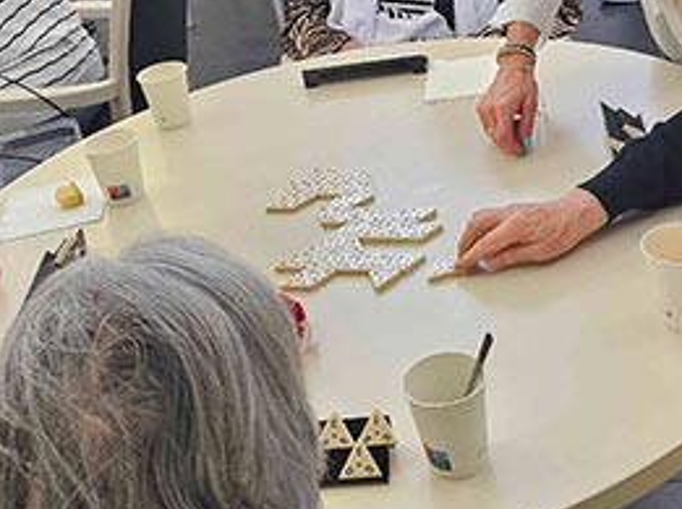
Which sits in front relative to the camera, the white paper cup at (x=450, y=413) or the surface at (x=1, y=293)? The white paper cup at (x=450, y=413) is nearer.
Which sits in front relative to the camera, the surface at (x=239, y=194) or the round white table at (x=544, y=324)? The round white table at (x=544, y=324) is nearer.
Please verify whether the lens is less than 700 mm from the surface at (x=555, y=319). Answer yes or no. No.
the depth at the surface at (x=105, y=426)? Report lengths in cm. Estimated at 117.2 cm.
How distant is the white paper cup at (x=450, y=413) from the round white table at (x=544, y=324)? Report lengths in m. Somewhere around 0.223 m.
